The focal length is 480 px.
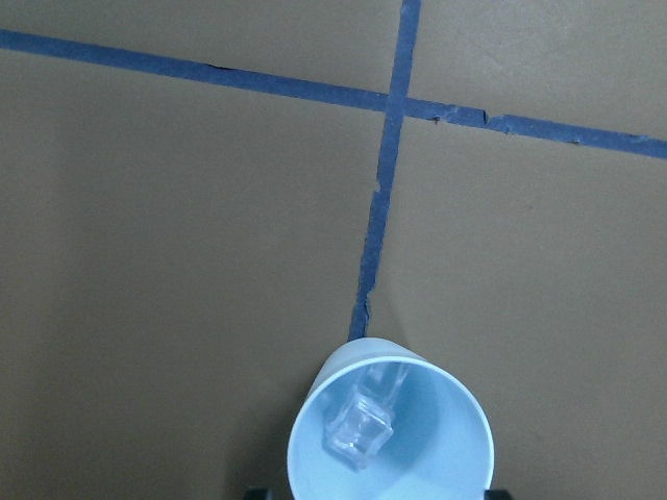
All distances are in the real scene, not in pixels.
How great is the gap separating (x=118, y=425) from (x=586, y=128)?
0.299 metres

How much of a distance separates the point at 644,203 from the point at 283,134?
198 mm

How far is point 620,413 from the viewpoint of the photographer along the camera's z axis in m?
0.264

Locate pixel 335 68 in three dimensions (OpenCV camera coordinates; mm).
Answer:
(0, -96, 256)

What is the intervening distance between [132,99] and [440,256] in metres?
0.184

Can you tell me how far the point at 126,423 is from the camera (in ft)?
0.855

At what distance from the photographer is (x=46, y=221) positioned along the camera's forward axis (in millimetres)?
257

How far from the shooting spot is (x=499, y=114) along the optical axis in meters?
0.258

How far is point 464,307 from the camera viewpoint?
261mm

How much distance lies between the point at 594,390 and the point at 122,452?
26.0 centimetres

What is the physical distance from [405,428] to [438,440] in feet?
0.094

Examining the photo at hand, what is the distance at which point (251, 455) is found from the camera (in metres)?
0.262

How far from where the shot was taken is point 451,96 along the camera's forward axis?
0.258 meters

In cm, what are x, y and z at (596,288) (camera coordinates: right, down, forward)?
(14.2, 2.2, 26.2)

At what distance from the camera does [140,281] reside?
0.259 metres

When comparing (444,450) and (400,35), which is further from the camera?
(400,35)

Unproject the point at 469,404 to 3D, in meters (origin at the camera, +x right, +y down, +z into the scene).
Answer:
(0.051, 0.060, 0.184)

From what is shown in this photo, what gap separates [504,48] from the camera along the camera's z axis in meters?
0.257

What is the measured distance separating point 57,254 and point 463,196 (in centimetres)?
22.0

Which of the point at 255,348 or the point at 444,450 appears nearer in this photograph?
the point at 444,450

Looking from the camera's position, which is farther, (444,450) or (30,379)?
(30,379)
